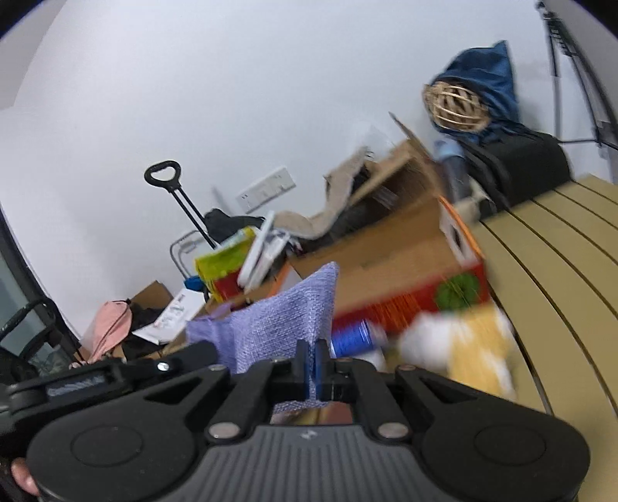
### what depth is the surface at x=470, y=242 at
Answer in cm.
About 30.0 cm

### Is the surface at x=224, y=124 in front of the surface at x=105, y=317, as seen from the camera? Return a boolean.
True

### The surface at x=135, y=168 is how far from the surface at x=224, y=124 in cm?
About 55.1 cm

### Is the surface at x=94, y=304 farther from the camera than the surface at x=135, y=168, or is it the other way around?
The surface at x=94, y=304

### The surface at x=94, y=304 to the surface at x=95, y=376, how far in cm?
About 209.8 cm

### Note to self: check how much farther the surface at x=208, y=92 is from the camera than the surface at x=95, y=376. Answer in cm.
About 79.7 cm

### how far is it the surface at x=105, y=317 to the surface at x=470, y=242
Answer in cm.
About 178.8 cm

